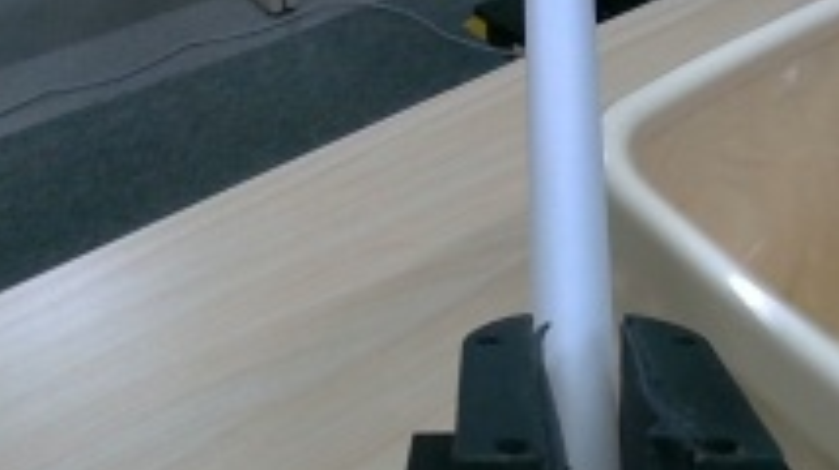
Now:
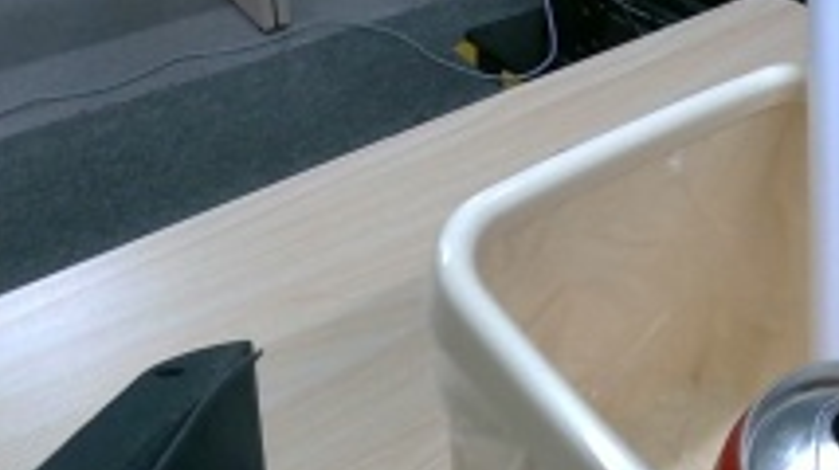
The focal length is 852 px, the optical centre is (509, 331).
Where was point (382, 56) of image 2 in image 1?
[392, 35]
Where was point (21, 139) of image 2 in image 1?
[37, 130]
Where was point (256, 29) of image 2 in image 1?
[264, 13]
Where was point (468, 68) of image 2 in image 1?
[479, 43]
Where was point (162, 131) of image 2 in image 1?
[177, 117]
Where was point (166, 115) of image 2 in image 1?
[180, 102]
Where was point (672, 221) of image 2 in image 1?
[781, 137]
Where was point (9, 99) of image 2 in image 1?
[23, 92]
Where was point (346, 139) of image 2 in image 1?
[362, 118]
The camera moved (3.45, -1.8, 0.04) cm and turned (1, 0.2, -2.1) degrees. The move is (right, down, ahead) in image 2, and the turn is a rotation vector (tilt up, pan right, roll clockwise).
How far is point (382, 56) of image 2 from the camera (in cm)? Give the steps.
Same point in image 1: (392, 35)
Lens distortion: small
Corrected for the turn = (392, 35) rotated by (-1, -0.2, 2.1) degrees = (400, 47)
Shift in x = 400 - 382 = 18 px
Pixels from centre = 400 - 509 = -109 px
Depth = (focal length * move right - pixels from centre * move ahead) / shift = (852 * 3.45 - (-109) * 0.04) / 18 = (2939.4 - (-4.36)) / 18 = 2943.76 / 18 = 163.5 cm
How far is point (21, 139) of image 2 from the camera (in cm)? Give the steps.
Same point in image 1: (37, 130)
Lens distortion: small
Corrected for the turn = (37, 130) rotated by (-1, -0.2, 2.1) degrees = (42, 128)
Shift in x = 42 - 21 = 21 px
Pixels from centre = 42 - 509 = -467 px
Depth = (focal length * move right - pixels from centre * move ahead) / shift = (852 * 3.45 - (-467) * 0.04) / 21 = (2939.4 - (-18.68)) / 21 = 2958.08 / 21 = 140.9 cm
